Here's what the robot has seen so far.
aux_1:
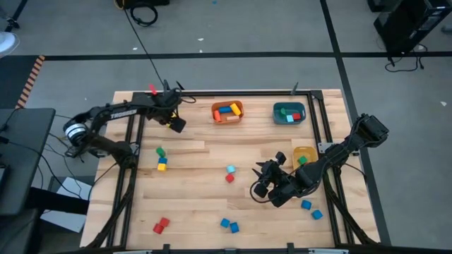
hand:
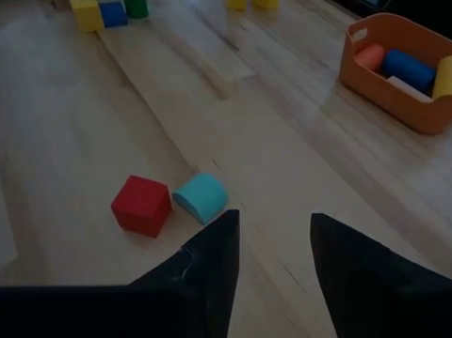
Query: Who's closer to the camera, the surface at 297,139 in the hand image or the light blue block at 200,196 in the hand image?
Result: The light blue block at 200,196 in the hand image
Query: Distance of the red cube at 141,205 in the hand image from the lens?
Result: 8.5 inches
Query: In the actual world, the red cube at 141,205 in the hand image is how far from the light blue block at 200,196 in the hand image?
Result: 1.8 inches
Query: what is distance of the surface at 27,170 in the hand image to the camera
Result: 10.7 inches
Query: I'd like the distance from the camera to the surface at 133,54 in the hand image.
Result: 15.3 inches
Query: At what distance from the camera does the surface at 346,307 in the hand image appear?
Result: 2.9 inches
